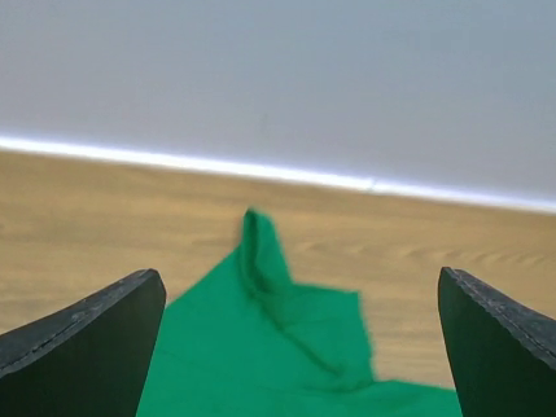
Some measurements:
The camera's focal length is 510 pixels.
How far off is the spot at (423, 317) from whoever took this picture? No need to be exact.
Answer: 17 in
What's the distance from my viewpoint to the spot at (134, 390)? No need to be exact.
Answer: 5 in
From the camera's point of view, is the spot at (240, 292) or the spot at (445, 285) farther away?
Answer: The spot at (240, 292)
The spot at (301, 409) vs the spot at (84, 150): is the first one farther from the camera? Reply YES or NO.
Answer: NO
